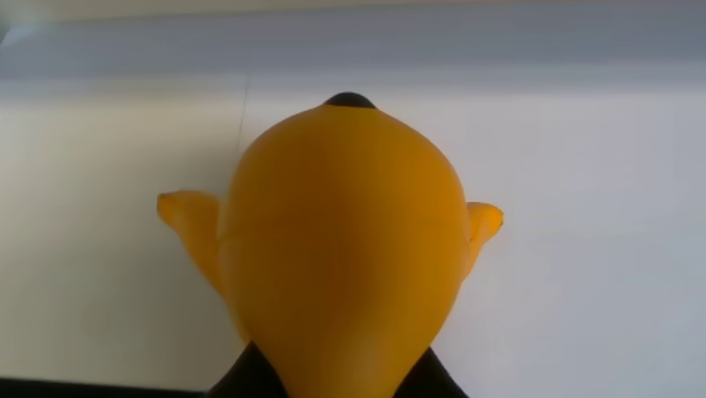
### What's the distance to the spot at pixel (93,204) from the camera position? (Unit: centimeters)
around 22.3 centimeters

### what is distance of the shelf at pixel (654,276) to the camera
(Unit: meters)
around 0.195 meters

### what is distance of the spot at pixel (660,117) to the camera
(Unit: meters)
around 0.227 meters

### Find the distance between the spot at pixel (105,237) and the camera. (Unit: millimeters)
around 215 millimeters

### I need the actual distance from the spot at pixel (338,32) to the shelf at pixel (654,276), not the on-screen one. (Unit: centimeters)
around 18.5 centimeters

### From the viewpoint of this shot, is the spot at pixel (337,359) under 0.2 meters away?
yes

